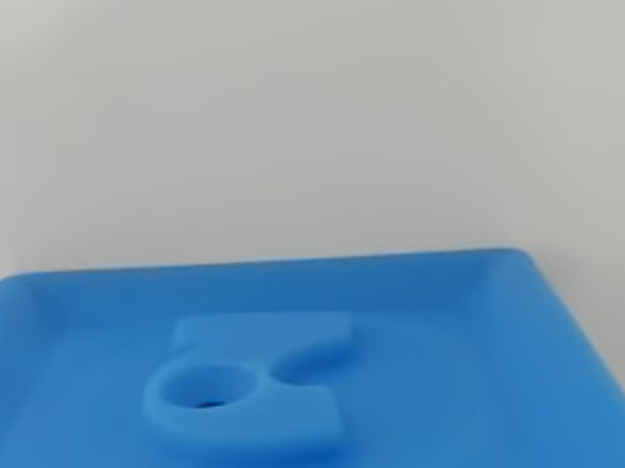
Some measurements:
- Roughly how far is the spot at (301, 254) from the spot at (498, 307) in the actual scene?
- 20mm
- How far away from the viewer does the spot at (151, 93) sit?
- 106mm
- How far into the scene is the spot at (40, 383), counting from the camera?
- 95mm
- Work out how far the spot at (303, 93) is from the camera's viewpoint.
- 106mm
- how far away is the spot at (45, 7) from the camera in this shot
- 104mm
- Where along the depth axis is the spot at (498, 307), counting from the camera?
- 103mm
